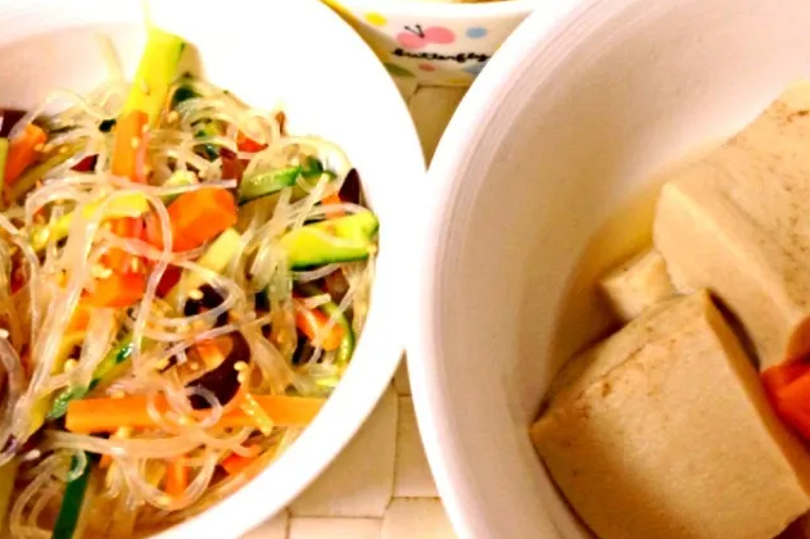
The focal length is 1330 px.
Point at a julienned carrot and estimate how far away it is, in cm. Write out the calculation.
Pixel: (143, 416)
Opposite edges: (66, 416), (320, 408)
Size in pixels = √((320 − 66)² + (416 − 408)²) = 254 px
True size ≈ 4.7 cm
Distance from the camera = focal length × true size / size in pixels = 1330 × 4.7 / 254 = 24.6 cm
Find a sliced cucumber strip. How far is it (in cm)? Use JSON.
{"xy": [71, 508], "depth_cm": 24.1}
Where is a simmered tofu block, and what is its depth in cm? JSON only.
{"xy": [791, 218], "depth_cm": 22.7}
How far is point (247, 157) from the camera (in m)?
0.27
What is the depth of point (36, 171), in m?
0.27
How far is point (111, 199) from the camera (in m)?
0.25
